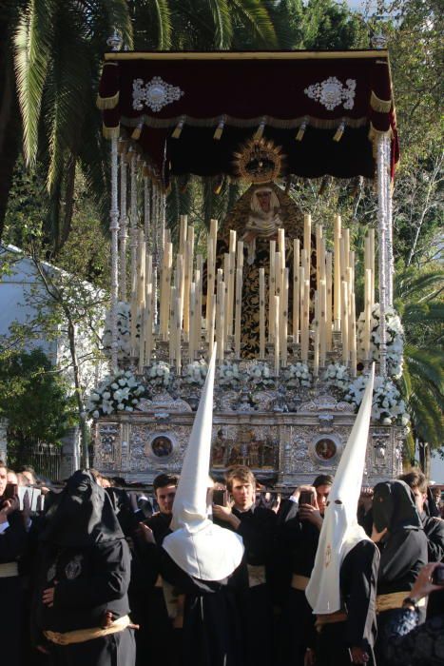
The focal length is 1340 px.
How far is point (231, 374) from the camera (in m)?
14.375
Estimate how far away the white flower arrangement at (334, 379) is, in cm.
1417.2
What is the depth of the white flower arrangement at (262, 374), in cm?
1436.7
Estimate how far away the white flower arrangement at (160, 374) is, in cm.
1437.5
